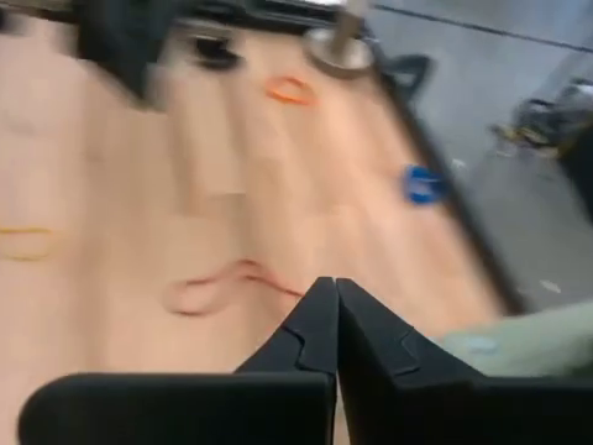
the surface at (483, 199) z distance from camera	74 inches
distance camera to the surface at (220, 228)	15 inches
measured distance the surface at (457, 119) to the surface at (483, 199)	24 inches
